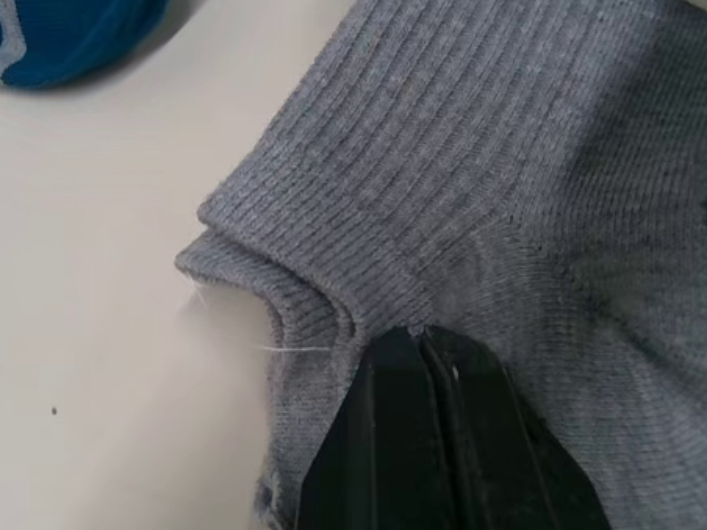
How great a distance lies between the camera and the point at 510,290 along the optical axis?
0.10m

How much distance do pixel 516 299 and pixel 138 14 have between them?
0.387 ft

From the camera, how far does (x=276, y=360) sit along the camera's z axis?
0.10 meters

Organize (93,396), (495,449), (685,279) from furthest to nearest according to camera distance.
1. (93,396)
2. (685,279)
3. (495,449)

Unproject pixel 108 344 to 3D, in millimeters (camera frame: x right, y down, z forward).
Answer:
(-46, 15, 116)

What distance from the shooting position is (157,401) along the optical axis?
10.9 centimetres

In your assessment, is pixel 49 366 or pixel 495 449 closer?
pixel 495 449

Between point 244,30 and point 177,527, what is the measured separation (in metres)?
0.12

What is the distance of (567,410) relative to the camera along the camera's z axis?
0.276 feet

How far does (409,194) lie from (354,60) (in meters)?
0.02

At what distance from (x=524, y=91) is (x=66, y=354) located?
9.4cm

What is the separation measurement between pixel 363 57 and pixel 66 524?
3.54 inches

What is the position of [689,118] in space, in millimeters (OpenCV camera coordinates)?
(53, -23, 98)

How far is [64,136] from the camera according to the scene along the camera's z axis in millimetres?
148

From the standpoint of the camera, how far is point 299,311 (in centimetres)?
9.8

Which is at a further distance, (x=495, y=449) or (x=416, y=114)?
(x=416, y=114)

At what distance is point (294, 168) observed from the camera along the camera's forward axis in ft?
0.33

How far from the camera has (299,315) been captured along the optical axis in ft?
0.32

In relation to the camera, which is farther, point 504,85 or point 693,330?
point 504,85

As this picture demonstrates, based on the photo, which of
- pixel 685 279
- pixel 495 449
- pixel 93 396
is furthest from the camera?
pixel 93 396

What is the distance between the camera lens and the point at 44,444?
10.8cm

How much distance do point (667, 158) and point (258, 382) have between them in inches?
2.98

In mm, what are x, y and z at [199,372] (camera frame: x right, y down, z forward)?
(-28, 19, 110)
